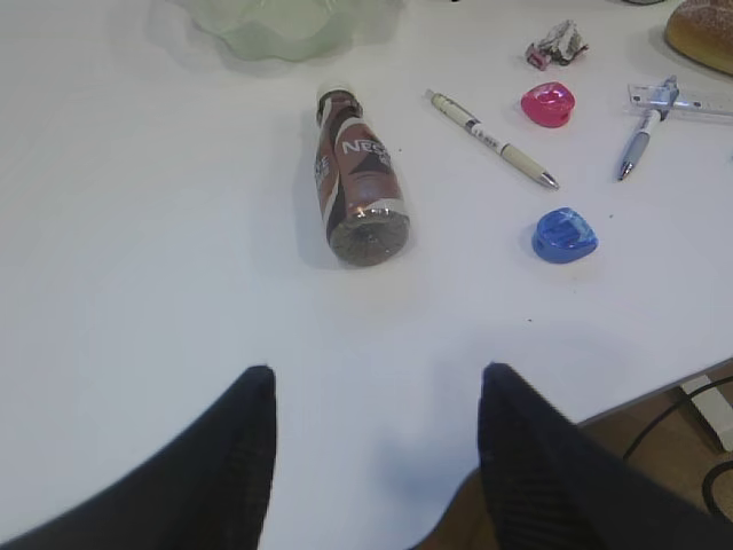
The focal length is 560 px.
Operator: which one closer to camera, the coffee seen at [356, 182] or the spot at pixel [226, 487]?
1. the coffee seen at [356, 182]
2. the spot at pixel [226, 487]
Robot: 2. the spot at pixel [226, 487]
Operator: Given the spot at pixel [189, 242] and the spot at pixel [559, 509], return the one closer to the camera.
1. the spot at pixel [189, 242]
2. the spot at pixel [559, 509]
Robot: 2. the spot at pixel [559, 509]
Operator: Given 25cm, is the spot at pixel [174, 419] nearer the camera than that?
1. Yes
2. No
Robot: 2. No
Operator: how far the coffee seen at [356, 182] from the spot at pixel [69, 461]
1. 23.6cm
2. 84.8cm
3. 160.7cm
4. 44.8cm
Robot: 1. 23.6cm
